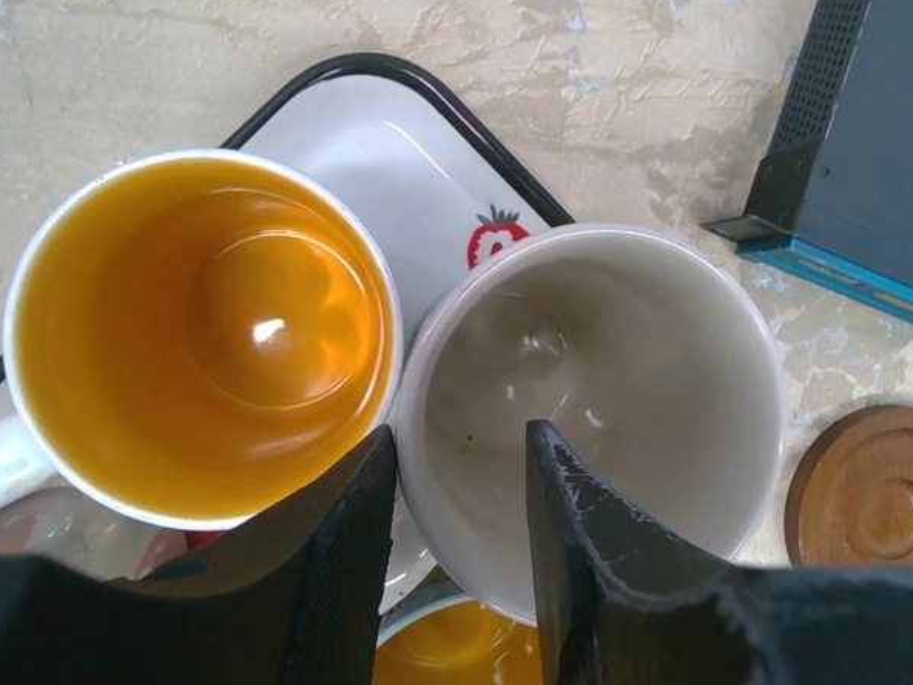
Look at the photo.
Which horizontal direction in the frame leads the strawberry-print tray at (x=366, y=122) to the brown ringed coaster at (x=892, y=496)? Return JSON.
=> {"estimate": "right"}
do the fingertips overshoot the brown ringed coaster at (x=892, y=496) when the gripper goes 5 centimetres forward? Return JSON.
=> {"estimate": false}
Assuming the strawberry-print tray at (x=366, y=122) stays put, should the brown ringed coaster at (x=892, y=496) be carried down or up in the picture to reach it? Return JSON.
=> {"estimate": "up"}
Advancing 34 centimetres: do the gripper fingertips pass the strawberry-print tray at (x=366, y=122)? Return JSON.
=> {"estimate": true}
